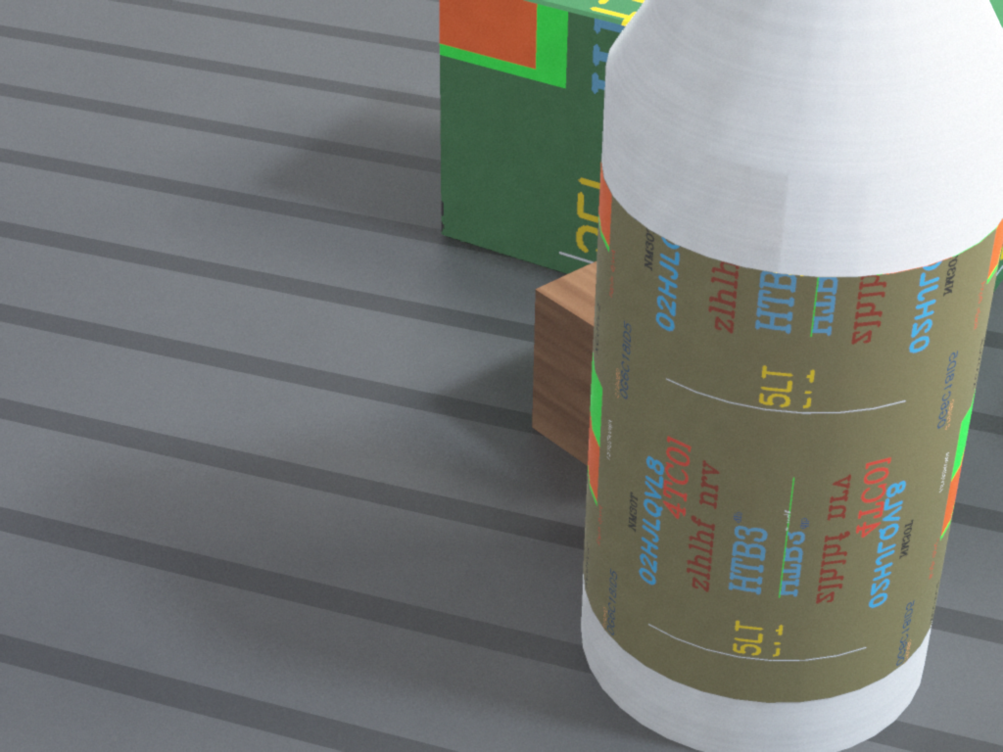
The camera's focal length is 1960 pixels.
which one closer to camera, the spot at pixel (341, 171) or the spot at pixel (924, 249)?

spot at pixel (924, 249)

What depth would a depth sensor at the camera report for the spot at pixel (865, 404) in metres? A rough figure will do. Number only.

0.32

camera to the spot at pixel (645, 687) distance pls
(Unit: metres) A rough figure will do. Number only.

0.36

is the spot at pixel (983, 528) closer than 0.6 meters to the camera

Yes.

Where along the depth axis is the spot at pixel (836, 552), counting from the camera in metres? A rough figure will do. Number only.

0.33

Give the depth of the spot at pixel (7, 483) relative to the camera. (Unit: metres) A rough figure will do. Number only.

0.43

Estimate how far the spot at pixel (865, 404) lies from the spot at pixel (983, 528) in the physical scene. (Unit: metres) A rough figure will do. Number only.

0.11

